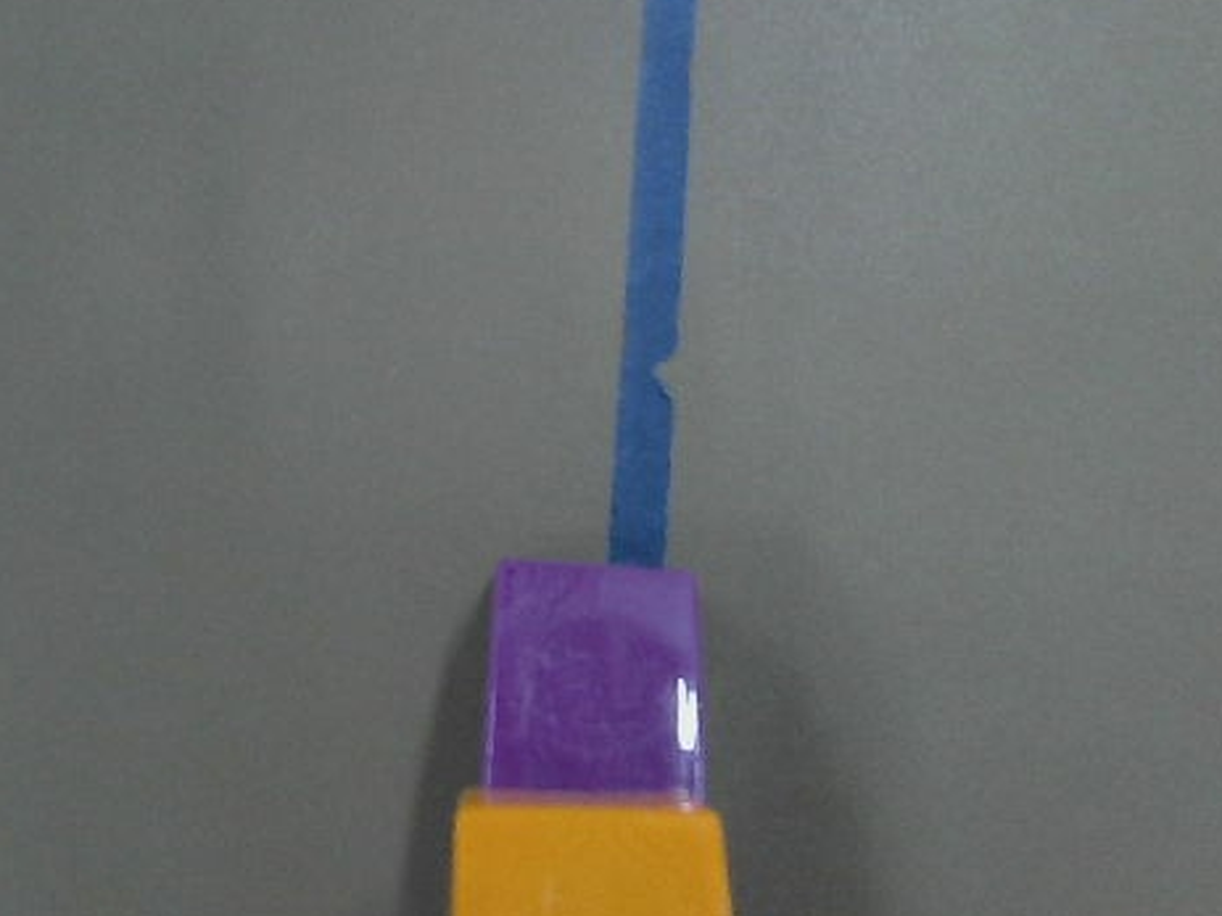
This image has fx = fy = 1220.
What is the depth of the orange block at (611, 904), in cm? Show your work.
True span ≈ 3.3 cm
Edge pixels: (455, 904), (729, 904)
Span in the image = 729 − 455 = 274 px
Depth = focal length × true span ÷ span in the image = 1220 × 3.3 ÷ 274 = 14.7 cm
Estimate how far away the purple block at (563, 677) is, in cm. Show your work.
True span ≈ 3.1 cm
Edge pixels: (489, 673), (699, 686)
Span in the image = √((699 − 489)² + (686 − 673)²) = 210 px
Depth = focal length × true span ÷ span in the image = 1220 × 3.1 ÷ 210 = 18.0 cm
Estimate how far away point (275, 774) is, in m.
0.199
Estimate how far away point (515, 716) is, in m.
0.175
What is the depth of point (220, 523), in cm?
20.8
